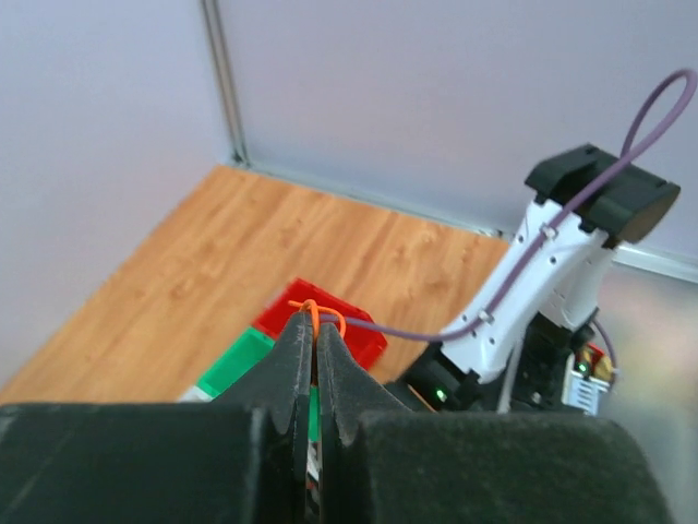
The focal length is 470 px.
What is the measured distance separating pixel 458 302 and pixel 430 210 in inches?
11.48

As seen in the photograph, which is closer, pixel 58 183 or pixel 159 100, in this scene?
pixel 58 183

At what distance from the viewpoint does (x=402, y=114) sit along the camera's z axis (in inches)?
36.81

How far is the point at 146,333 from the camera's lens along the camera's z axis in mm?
805

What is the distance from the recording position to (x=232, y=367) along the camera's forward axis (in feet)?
2.21

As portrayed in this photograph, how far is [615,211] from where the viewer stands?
39.4cm

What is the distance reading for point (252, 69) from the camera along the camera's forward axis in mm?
995

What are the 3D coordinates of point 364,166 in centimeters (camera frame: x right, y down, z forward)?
(3.3, -21.4, 106.7)

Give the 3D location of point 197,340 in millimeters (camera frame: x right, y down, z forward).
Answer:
(-263, 135, 799)

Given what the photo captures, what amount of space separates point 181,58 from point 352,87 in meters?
0.34

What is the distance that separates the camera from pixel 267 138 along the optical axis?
111.7cm

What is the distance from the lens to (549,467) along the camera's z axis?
0.108 feet

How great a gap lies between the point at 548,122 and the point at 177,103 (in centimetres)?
70.6

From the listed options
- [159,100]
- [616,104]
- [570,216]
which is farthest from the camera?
[159,100]

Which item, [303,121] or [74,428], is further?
[303,121]

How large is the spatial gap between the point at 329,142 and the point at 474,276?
434mm

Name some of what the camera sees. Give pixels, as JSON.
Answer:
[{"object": "single orange cable", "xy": [316, 311]}]

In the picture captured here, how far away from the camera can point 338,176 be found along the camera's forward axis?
1.11m
